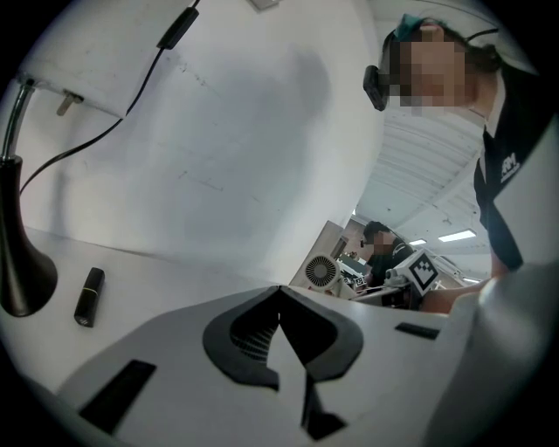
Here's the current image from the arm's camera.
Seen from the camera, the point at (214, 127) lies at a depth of 7.3 inches.
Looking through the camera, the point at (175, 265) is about 8.8 inches away.
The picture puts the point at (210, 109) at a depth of 6.5 inches.
